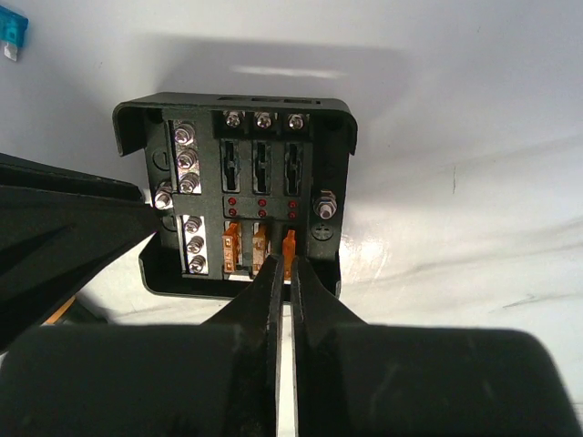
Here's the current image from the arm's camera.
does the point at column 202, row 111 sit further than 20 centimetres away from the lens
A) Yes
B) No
B)
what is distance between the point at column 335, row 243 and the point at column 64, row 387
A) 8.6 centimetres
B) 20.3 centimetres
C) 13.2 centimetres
C)
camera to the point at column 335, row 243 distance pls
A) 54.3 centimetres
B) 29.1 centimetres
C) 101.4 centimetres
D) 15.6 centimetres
D)
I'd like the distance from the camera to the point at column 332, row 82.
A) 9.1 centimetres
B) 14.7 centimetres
B)
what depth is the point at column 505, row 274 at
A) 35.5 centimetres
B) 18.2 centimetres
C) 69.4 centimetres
B)
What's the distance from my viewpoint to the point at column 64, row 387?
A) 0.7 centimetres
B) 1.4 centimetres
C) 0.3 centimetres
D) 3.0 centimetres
D)
